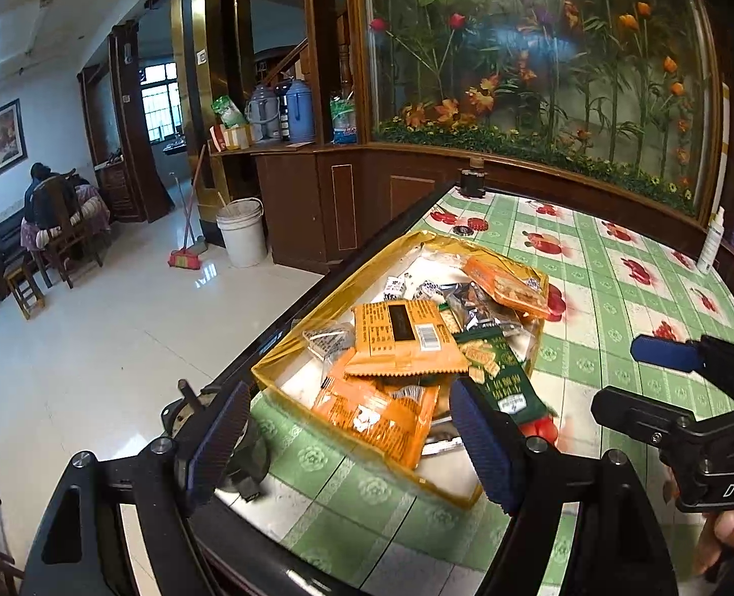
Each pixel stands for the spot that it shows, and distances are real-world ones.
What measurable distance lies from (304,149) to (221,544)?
1548 millimetres

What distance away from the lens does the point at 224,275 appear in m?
1.844

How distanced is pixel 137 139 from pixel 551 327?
3.845 m

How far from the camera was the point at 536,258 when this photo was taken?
0.434m

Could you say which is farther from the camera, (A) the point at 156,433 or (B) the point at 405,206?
(B) the point at 405,206

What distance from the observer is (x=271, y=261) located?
1.957m

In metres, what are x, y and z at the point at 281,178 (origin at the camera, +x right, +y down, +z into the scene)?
(-0.444, -0.635, 1.521)

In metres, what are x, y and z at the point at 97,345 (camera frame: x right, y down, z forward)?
(-1.566, 0.284, 1.297)

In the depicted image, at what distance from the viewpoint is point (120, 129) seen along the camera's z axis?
2.229 meters

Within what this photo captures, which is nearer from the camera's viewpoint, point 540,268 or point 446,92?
point 540,268

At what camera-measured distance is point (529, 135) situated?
110.8 centimetres

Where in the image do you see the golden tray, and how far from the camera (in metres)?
(283,350), 0.243 metres

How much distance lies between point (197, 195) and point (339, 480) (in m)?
2.402

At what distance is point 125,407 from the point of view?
3.306ft

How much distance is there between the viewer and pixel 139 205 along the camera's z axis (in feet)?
9.123

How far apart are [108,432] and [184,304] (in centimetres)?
89.9

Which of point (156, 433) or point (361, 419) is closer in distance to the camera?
point (361, 419)

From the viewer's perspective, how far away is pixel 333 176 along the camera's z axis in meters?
1.456
